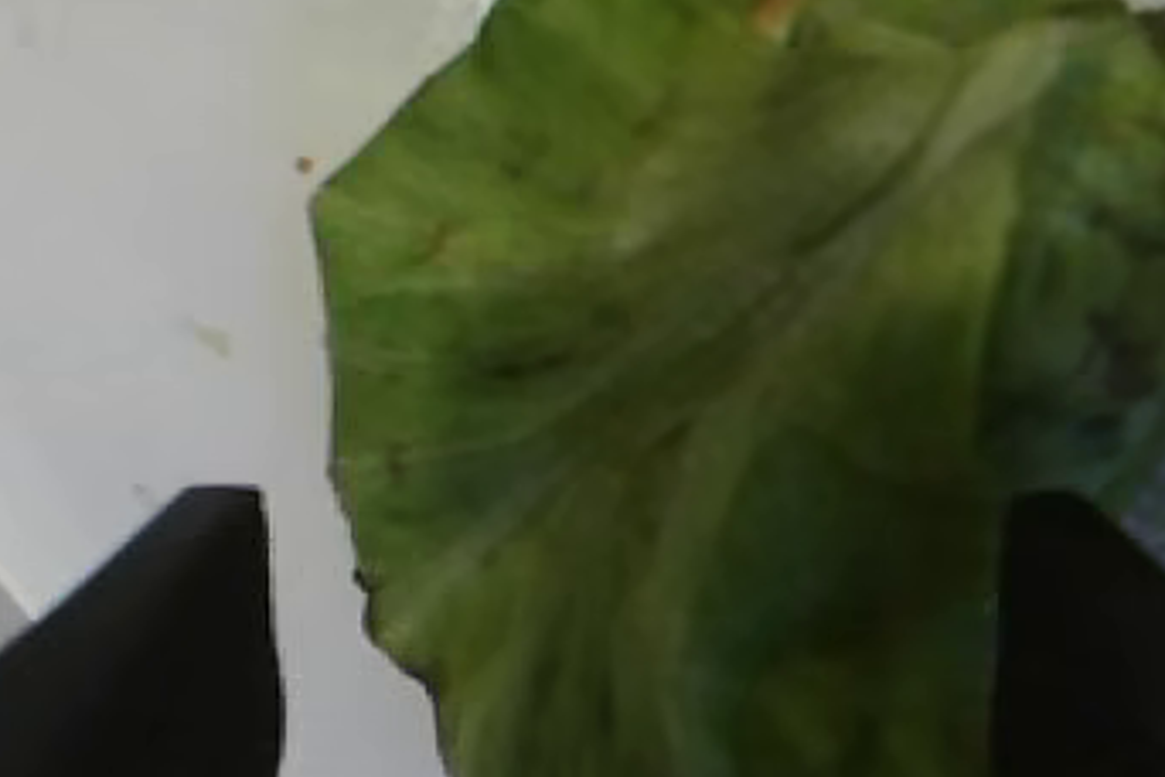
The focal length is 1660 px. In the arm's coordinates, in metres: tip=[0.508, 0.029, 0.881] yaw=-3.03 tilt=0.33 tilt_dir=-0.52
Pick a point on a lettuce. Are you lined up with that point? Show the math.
Lettuce: at (723, 305)
Going straight down, the gripper lands at: (660, 580)
Error right in the image ≈ 0.002 m
Error up in the image ≈ 0.018 m
Image right, in the arm's axes = (cos(yaw), sin(yaw)) = (cos(-3.03), sin(-3.03)) = (-0.994, -0.111)
Image up, in the arm's axes = (-sin(yaw), cos(yaw)) = (0.111, -0.994)
Move = error right × image right + error up × image up = 0.002 × (-0.994, -0.111) + 0.018 × (0.111, -0.994) = (0.000, -0.018) m
Goal = tip + move = (0.508, 0.029) + (0.000, -0.018) = (0.508, 0.011) m
Length of the move = √(0.000² + (-0.018)²) = 0.018 m
Lined up (within 0.02 m)? 0.018 < 0.02, so yes
